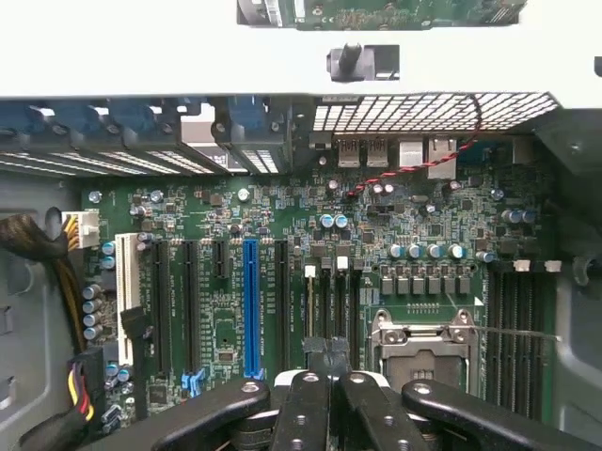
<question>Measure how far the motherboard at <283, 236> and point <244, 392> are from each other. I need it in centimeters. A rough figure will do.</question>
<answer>16 centimeters</answer>
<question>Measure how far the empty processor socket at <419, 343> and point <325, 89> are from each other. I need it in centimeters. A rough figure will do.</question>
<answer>20 centimeters</answer>
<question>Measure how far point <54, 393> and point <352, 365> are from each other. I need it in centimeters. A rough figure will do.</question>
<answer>19 centimeters</answer>
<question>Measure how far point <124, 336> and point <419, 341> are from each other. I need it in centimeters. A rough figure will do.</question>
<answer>19 centimeters</answer>
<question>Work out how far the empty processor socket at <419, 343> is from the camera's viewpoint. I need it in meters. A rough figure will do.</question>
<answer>0.25 meters</answer>
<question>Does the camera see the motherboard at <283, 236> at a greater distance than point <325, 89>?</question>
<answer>Yes</answer>
